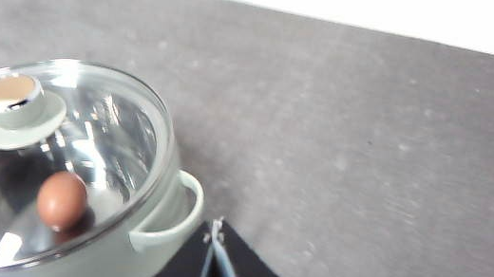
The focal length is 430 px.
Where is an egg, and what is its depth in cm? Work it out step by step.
Position in the image: (62, 193)
Edges: (62, 172), (62, 230)
Size in the image = 230 − 172 = 58 px
Actual size ≈ 5.4 cm
Depth = focal length × actual size / size in the image = 430 × 5.4 / 58 = 40.0 cm
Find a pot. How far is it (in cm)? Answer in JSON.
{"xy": [65, 267], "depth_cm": 29.8}
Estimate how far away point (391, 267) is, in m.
0.421
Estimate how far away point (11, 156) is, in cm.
44.5
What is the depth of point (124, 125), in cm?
43.8
